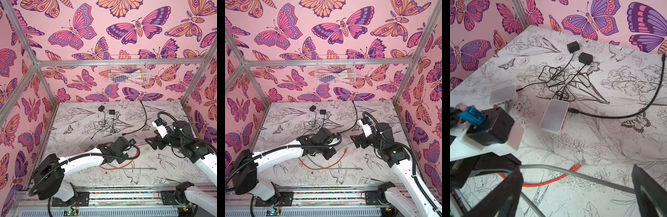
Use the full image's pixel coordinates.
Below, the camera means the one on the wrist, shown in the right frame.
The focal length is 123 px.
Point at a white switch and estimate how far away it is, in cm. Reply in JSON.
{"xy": [555, 115], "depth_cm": 38.7}
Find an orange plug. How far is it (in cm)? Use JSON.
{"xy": [578, 164], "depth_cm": 32.0}
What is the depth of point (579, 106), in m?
0.416
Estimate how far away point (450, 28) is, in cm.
53.2
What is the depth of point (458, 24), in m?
0.551
